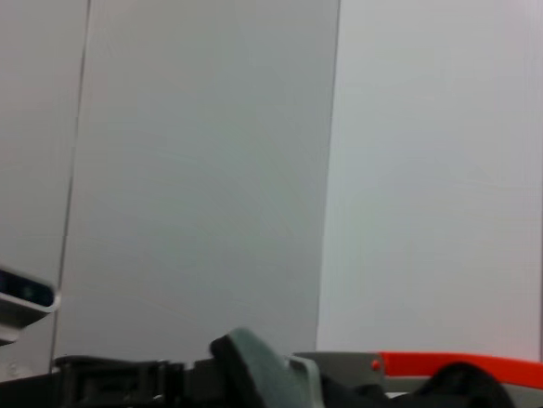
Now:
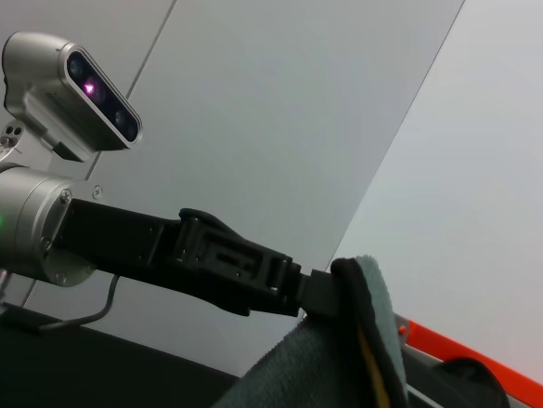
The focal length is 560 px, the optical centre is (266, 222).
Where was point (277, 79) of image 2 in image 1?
[198, 171]
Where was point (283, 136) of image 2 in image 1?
[226, 216]
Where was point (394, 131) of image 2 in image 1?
[326, 168]
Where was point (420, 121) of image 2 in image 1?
[344, 150]
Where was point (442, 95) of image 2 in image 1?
[352, 120]
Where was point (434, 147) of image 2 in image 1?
[364, 168]
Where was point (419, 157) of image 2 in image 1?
[355, 182]
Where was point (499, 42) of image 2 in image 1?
[378, 55]
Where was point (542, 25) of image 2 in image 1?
[406, 26]
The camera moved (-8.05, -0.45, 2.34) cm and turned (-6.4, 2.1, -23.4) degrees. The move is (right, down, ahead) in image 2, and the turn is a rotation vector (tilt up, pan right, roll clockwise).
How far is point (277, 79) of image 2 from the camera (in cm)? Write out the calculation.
Same point in image 1: (198, 171)
Lens distortion: small
Corrected for the turn = (198, 171) rotated by (6.4, -2.1, 23.4) degrees = (215, 81)
Disparity in x = 215 - 277 = -62 px
Pixels from centre = 215 - 266 = -51 px
Depth = (focal length * move right - pixels from centre * move ahead) / disparity = (560 * (-8.05) - (-51) * 2.34) / (-62) = (-4508 - (-119.34)) / (-62) = -4388.66 / (-62) = 70.8 cm
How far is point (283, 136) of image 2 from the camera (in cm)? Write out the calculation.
Same point in image 1: (226, 216)
Lens distortion: small
Corrected for the turn = (226, 216) rotated by (6.4, -2.1, 23.4) degrees = (224, 135)
Disparity in x = 224 - 283 = -59 px
Pixels from centre = 224 - 266 = -42 px
Depth = (focal length * move right - pixels from centre * move ahead) / disparity = (560 * (-8.05) - (-42) * 2.34) / (-59) = (-4508 - (-98.28)) / (-59) = -4409.72 / (-59) = 74.7 cm
